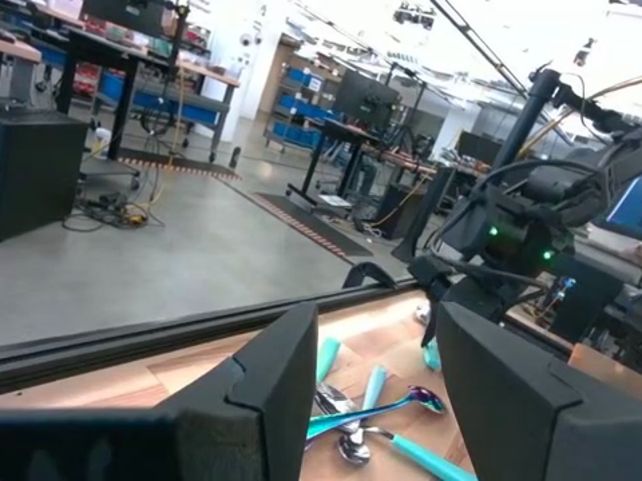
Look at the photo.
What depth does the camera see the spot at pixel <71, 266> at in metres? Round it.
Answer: About 2.1 meters from the camera.
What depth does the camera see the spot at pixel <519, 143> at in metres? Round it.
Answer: About 1.2 meters from the camera.
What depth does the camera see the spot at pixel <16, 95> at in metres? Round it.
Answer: About 2.4 meters from the camera.
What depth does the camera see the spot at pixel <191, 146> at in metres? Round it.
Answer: About 5.1 meters from the camera.
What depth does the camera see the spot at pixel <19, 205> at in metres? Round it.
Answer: About 2.1 meters from the camera.
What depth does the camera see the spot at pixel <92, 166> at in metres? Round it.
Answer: About 3.2 meters from the camera.
